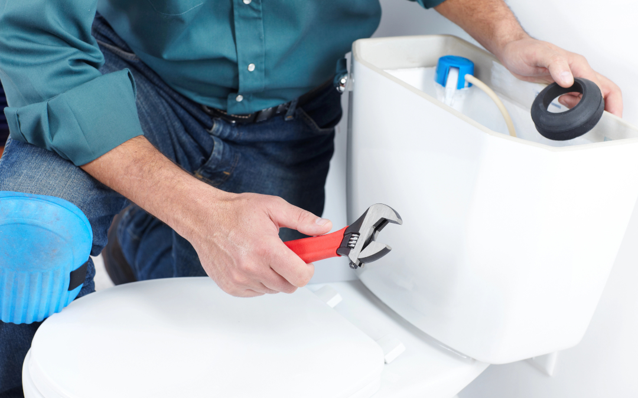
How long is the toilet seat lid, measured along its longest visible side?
16.0 inches.
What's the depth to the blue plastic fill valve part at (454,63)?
42.4 inches.
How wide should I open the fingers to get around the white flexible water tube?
0.3 inches.
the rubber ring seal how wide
3.3 inches.
